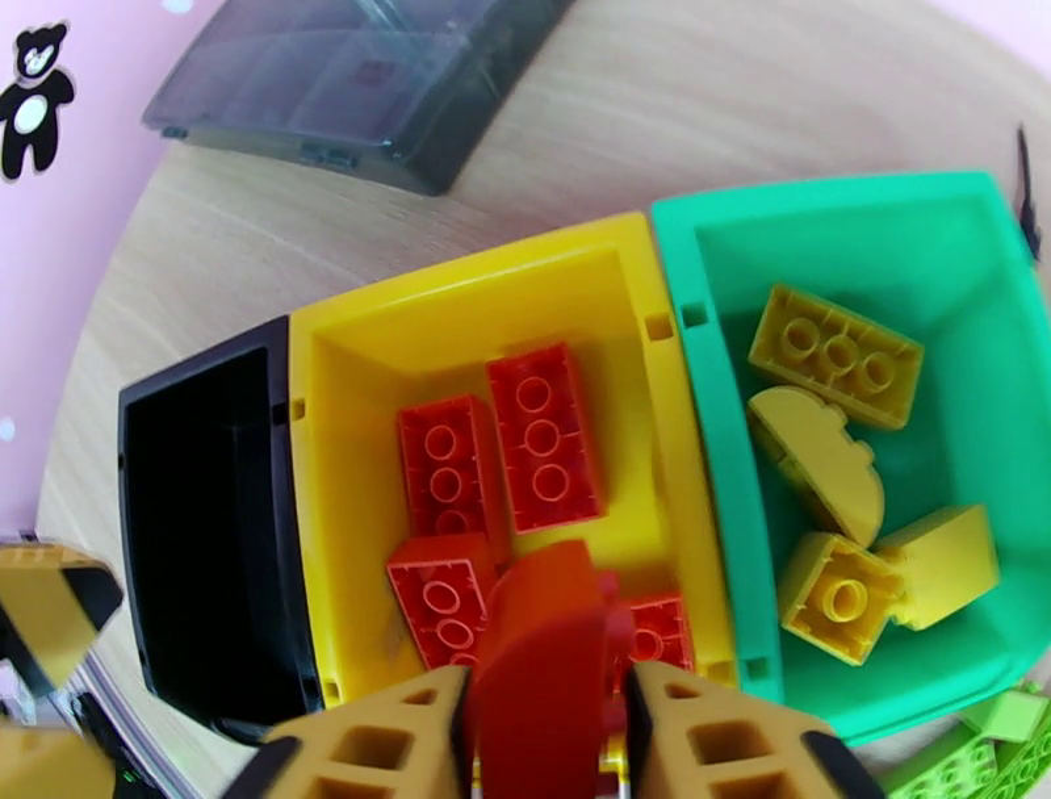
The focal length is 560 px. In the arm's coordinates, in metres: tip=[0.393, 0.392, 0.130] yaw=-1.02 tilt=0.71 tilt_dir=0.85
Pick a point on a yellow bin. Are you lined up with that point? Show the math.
Yellow bin: at (447, 327)
Spot straight below the gripper: (553, 688)
Error right in the image ~ -0.050 m
Error up in the image ~ 0.096 m
Image right, in the arm's axes = (cos(yaw), sin(yaw)) = (cos(-1.02), sin(-1.02)) = (0.523, -0.852)
Image up, in the arm's axes = (-sin(yaw), cos(yaw)) = (0.852, 0.523)
Move = error right * image right + error up * image up = -0.050 * (0.523, -0.852) + 0.096 * (0.852, 0.523) = (0.056, 0.093) m
New position = tip + move = (0.393, 0.392) + (0.056, 0.093) = (0.449, 0.485) m
Distance to move = sqrt(0.056**2 + 0.093**2) = 0.109 m
Lined up (within 0.02 m)? 0.109 >= 0.02, so no
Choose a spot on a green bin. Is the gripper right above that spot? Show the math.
Green bin: at (840, 238)
Spot straight below the gripper: (553, 688)
Error right in the image ~ 0.080 m
Error up in the image ~ 0.112 m
Image right, in the arm's axes = (cos(yaw), sin(yaw)) = (cos(-1.02), sin(-1.02)) = (0.523, -0.852)
Image up, in the arm's axes = (-sin(yaw), cos(yaw)) = (0.852, 0.523)
Move = error right * image right + error up * image up = 0.080 * (0.523, -0.852) + 0.112 * (0.852, 0.523) = (0.137, -0.010) m
New position = tip + move = (0.393, 0.392) + (0.137, -0.010) = (0.530, 0.382) m
Distance to move = sqrt(0.137**2 + (-0.010)**2) = 0.137 m
Lined up (within 0.02 m)? 0.137 >= 0.02, so no
